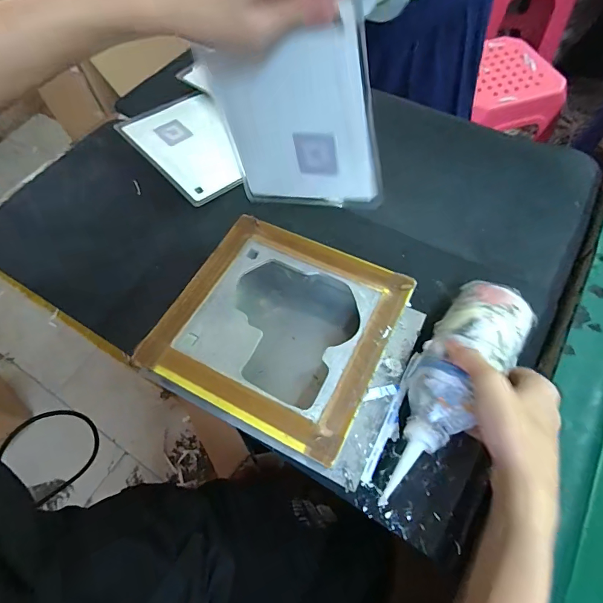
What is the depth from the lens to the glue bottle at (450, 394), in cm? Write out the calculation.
Edges: (520, 292), (377, 502)
Real span parallel to the image plane ≈ 23.0 cm
Apparent span = √((520 - 377)² + (502 - 292)²) = 254 px
Focal length ≈ 390 px
Distance from the camera = focal length · real span / apparent span = 390 · 23.0 / 254 = 35.3 cm
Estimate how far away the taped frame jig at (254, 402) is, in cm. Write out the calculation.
Edges: (137, 344), (342, 446)
Real span parallel to the image plane ≈ 24.1 cm
Apparent span = √((342 - 137)² + (446 - 344)²) = 229 px
Distance from the camera = focal length · real span / apparent span = 390 · 24.1 / 229 = 41.0 cm
